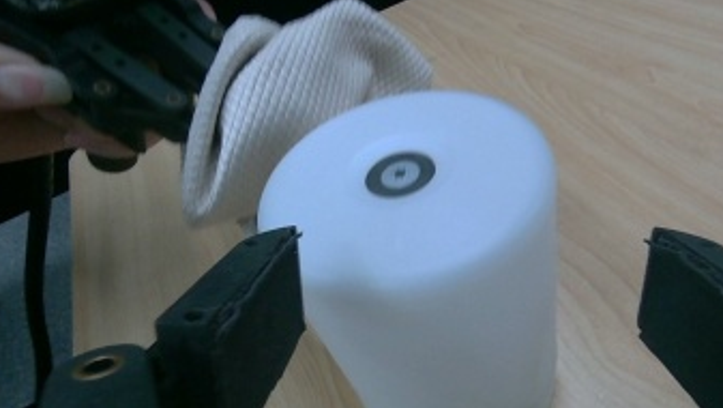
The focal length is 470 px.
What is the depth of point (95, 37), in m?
0.17
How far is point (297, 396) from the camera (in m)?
0.22
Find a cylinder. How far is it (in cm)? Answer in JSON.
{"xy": [428, 288], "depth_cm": 10.8}
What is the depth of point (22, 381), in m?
1.07
